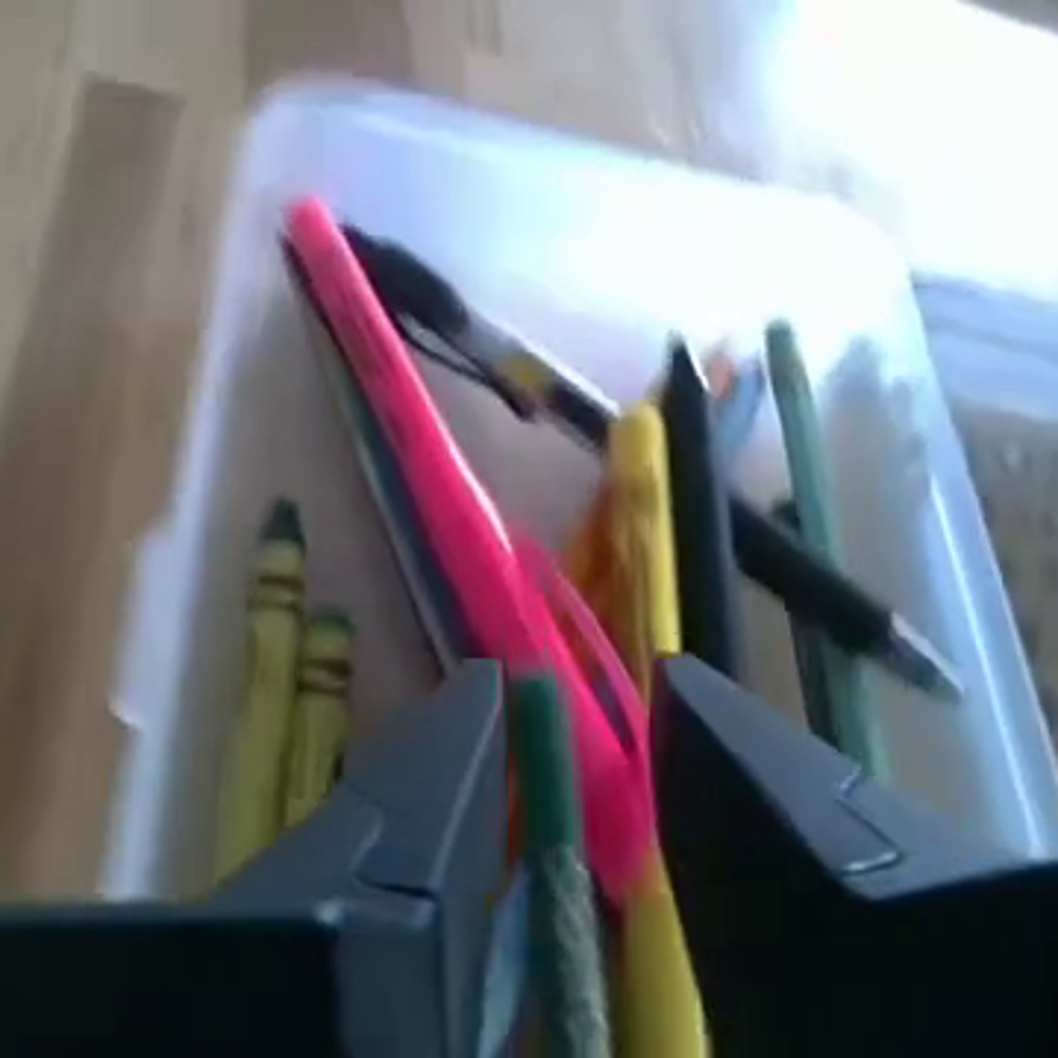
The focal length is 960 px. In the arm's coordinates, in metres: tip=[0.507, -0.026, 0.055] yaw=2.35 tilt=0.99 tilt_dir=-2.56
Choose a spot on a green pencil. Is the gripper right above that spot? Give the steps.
Green pencil: at (545, 839)
Where the gripper would land: (504, 762)
Offset right in the image ≈ 0.006 m
Offset up in the image ≈ -0.008 m
Image right, in the arm's axes = (cos(yaw), sin(yaw)) = (cos(2.35), sin(2.35)) = (-0.703, 0.711)
Image up, in the arm's axes = (-sin(yaw), cos(yaw)) = (-0.711, -0.703)
Move = offset right × image right + offset up × image up = 0.006 × (-0.703, 0.711) + (-0.008) × (-0.711, -0.703) = (0.001, 0.010) m
Goal = tip + move = (0.507, -0.026) + (0.001, 0.010) = (0.508, -0.016) m
Length of the move = √(0.001² + 0.010²) = 0.010 m
Lined up (within 0.02 m)? 0.010 < 0.02, so yes
